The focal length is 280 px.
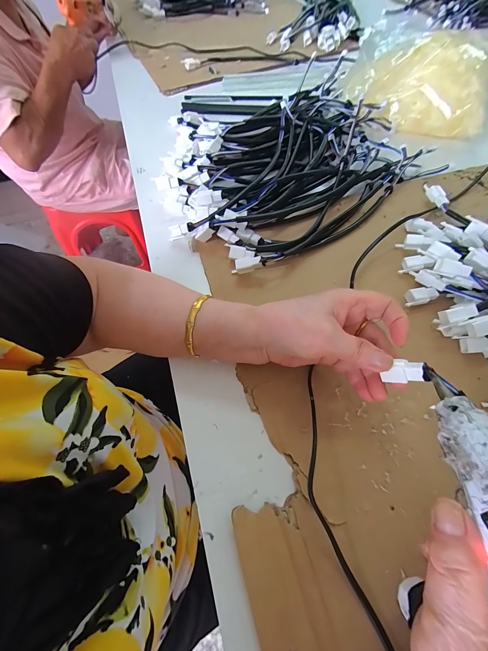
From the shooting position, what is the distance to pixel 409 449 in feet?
0.790

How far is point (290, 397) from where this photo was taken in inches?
10.24

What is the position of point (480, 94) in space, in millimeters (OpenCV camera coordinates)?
(365, -355, 430)

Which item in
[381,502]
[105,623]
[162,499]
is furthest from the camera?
[162,499]

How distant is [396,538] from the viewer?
21.1 centimetres

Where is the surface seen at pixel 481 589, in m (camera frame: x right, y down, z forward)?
(0.105, 0.116, 0.124)

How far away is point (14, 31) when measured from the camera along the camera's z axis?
1.955ft

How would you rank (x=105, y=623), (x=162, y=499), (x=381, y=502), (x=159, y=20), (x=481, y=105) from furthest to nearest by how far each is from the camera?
(x=159, y=20) > (x=481, y=105) > (x=162, y=499) > (x=381, y=502) > (x=105, y=623)

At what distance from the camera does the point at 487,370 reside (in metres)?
0.273

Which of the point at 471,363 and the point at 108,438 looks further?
the point at 471,363

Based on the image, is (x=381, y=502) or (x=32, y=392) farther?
(x=381, y=502)

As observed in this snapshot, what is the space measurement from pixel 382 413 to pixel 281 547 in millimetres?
138

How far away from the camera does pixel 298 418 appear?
25.3 centimetres

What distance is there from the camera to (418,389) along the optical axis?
0.262 meters

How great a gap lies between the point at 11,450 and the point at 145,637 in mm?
148

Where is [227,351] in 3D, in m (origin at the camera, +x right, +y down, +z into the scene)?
(-0.015, 0.024, 0.254)

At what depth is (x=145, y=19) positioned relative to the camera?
2.559 feet

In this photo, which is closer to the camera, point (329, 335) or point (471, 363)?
point (329, 335)

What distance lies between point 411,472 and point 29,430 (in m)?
0.279

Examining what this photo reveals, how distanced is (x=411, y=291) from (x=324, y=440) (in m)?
0.188

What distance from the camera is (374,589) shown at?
195 mm

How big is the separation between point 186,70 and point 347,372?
744mm

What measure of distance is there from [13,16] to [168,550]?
3.459ft
